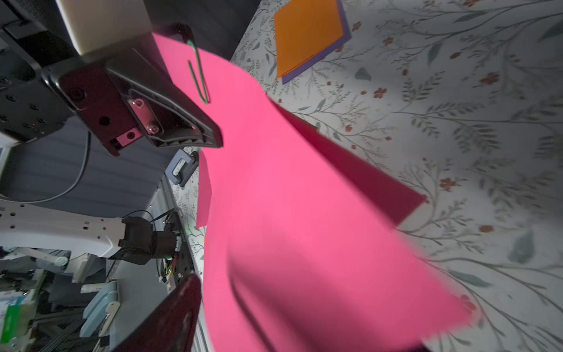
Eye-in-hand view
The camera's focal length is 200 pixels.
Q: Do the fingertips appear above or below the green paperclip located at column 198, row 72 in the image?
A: In the image, the fingertips are below the green paperclip located at column 198, row 72.
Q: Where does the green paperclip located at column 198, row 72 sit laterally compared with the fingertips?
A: It comes to 0.042 meters left.
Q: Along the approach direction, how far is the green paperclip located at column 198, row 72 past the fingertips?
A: The green paperclip located at column 198, row 72: 0.057 meters.
